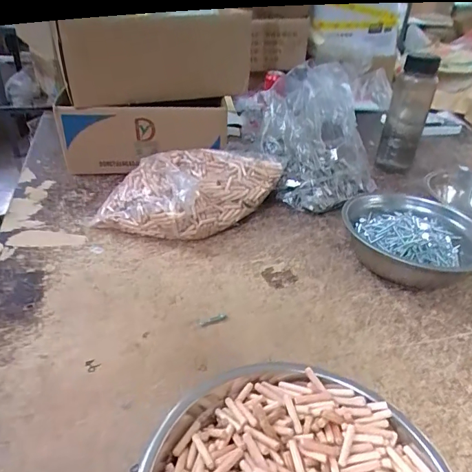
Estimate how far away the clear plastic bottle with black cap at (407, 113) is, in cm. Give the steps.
Opposite edges: (425, 54), (389, 171)
Physical span ≈ 27.2 cm
Span in pixels = √((425 − 389)² + (171 − 54)²) = 122 px
Focal length ≈ 400 px
Distance = focal length × physical span / span in pixels = 400 × 27.2 / 122 = 89.2 cm
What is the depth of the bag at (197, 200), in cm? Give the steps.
Opposite edges: (90, 225), (282, 167)
Physical span ≈ 32.6 cm
Span in pixels = √((282 − 90)² + (225 − 167)²) = 201 px
Distance = focal length × physical span / span in pixels = 400 × 32.6 / 201 = 64.9 cm
